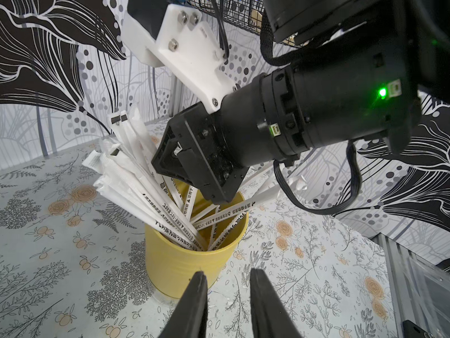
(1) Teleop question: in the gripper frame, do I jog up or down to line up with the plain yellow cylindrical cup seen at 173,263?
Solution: Go down.
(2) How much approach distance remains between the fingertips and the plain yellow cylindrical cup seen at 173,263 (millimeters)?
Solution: 66 millimeters.
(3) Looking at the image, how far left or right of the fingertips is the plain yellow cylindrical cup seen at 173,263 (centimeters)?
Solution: About 5.2 centimeters to the left, I think.
